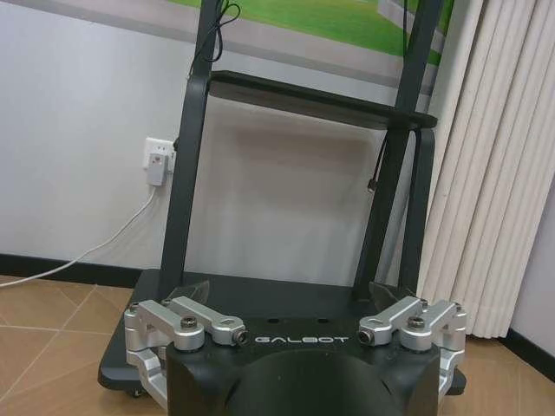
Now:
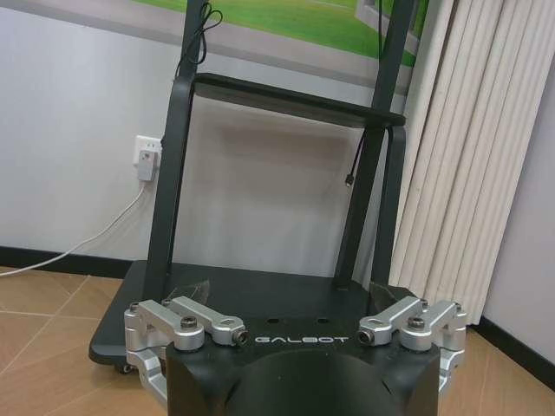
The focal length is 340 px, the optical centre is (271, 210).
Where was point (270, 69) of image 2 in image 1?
[288, 68]
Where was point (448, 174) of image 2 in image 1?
[477, 179]
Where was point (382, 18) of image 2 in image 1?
[407, 14]
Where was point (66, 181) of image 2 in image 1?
[72, 186]
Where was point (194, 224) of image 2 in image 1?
[206, 230]
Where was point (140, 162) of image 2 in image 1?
[150, 166]
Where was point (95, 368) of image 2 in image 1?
[104, 392]
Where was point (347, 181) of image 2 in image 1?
[369, 186]
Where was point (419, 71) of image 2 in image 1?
[445, 69]
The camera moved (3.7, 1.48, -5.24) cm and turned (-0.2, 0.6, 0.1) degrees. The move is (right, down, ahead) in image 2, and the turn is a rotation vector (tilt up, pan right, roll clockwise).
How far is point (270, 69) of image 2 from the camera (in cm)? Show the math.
Same point in image 1: (288, 68)
Lens distortion: small
Without the rotation = (288, 68) rotated by (0.2, -0.6, -0.1) degrees = (284, 67)
Parallax in x = 284 - 270 = 14 px
Pixels from centre = 284 - 271 = 13 px
Depth = (focal length · move right - pixels from centre · move ahead) / parallax = (340 · 3.7 - 13 · (-5.24)) / 14 = (1258 - (-68.12)) / 14 = 1326.12 / 14 = 94.7 cm
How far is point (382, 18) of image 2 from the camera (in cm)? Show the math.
Same point in image 1: (407, 14)
Lens distortion: small
Without the rotation = (407, 14) rotated by (0.2, -0.6, -0.1) degrees = (403, 13)
Parallax in x = 403 - 382 = 21 px
Pixels from centre = 403 - 271 = 132 px
Depth = (focal length · move right - pixels from centre · move ahead) / parallax = (340 · 3.7 - 132 · (-5.24)) / 21 = (1258 - (-691.68)) / 21 = 1949.68 / 21 = 92.8 cm
